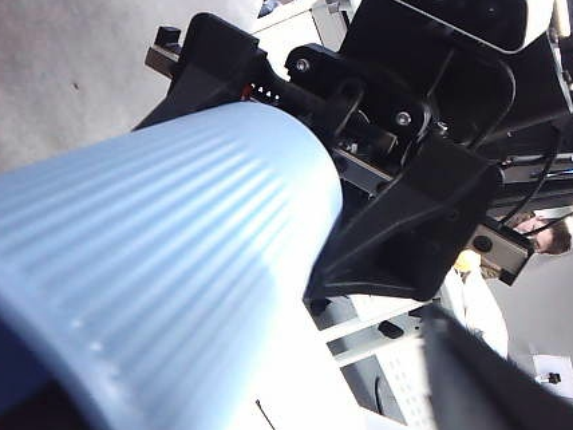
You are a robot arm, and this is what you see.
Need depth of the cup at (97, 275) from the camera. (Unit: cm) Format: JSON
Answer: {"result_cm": 7.9}
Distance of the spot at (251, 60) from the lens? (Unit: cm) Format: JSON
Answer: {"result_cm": 20.2}
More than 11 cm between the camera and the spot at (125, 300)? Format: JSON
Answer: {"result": false}
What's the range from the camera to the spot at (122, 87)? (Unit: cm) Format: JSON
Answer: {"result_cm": 42.1}
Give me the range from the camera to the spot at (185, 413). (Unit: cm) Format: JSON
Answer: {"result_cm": 8.1}
